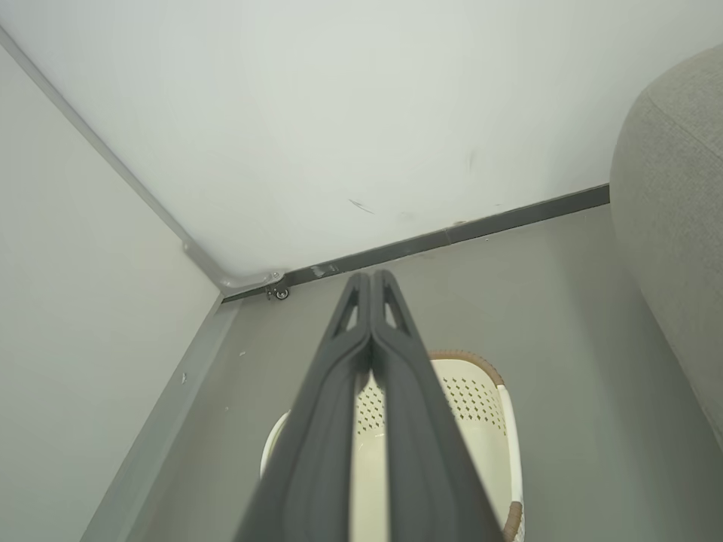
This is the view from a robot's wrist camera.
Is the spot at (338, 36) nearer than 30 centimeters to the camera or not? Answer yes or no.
no
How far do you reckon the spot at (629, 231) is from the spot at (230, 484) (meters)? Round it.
Roughly 0.80 meters.
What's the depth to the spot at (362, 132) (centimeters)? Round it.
It's roughly 80 centimeters from the lens.
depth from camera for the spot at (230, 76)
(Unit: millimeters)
Estimated at 770 millimeters.
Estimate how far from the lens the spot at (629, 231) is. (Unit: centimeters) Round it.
47 centimeters from the camera.
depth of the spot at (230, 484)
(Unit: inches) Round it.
Somewhere near 28 inches.
